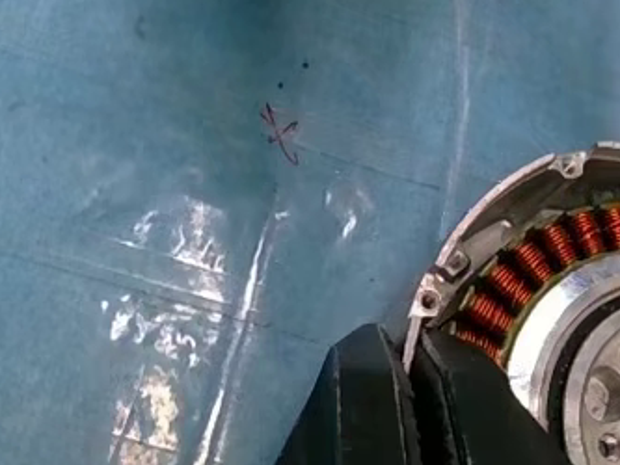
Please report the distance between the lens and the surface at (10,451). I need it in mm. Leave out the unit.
106

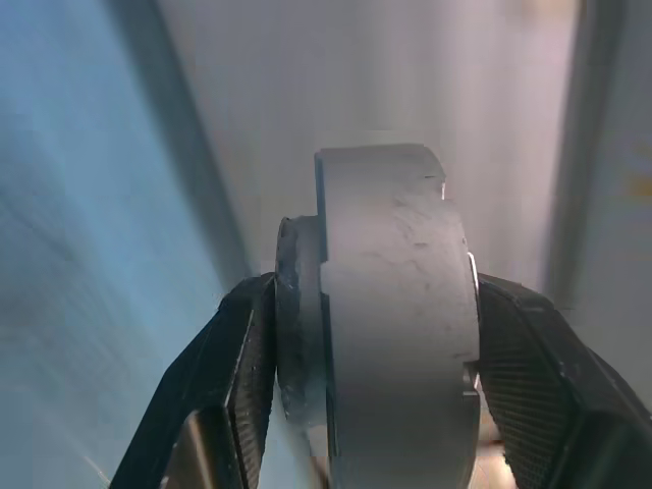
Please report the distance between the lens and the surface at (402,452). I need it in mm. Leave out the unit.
80

